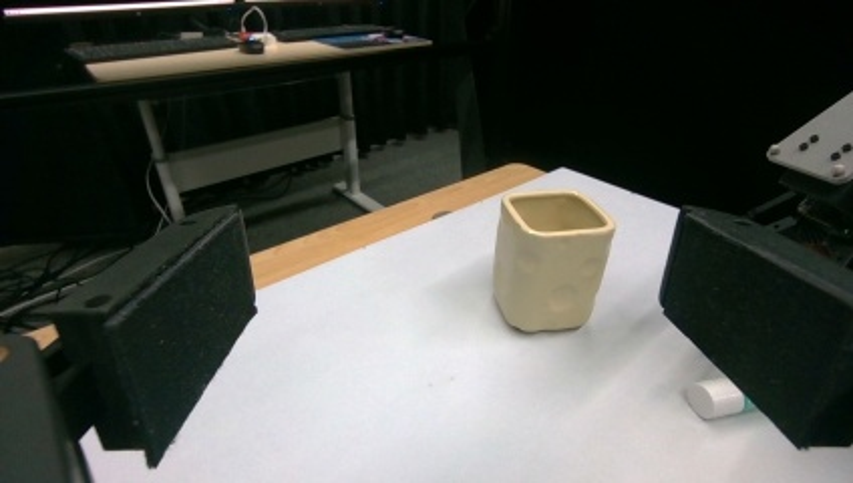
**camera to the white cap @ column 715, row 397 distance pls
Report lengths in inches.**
12.4 in

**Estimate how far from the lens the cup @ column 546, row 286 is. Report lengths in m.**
0.368 m

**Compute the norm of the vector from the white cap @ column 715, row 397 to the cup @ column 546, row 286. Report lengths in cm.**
14.3 cm

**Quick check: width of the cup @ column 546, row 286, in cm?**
9.9 cm

